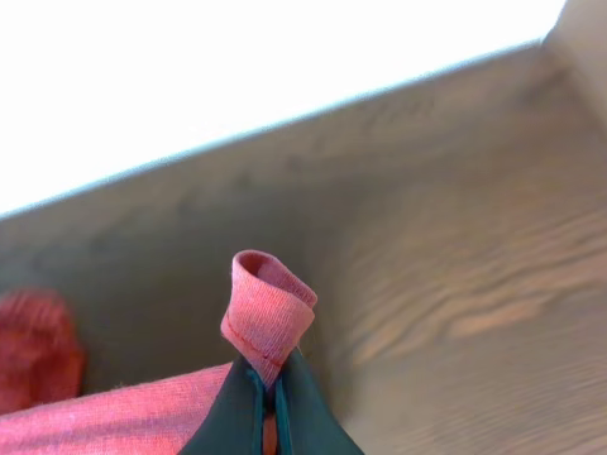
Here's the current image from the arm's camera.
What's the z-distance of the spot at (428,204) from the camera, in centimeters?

It's 51.9 centimeters away.

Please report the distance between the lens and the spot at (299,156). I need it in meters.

Roughly 0.576 meters from the viewpoint.

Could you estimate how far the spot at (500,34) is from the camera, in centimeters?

The spot at (500,34) sits about 56.5 centimeters away.

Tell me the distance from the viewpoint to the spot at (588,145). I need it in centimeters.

I'd estimate 51.6 centimeters.

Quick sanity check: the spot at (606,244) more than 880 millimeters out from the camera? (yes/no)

No

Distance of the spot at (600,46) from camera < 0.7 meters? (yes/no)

Yes

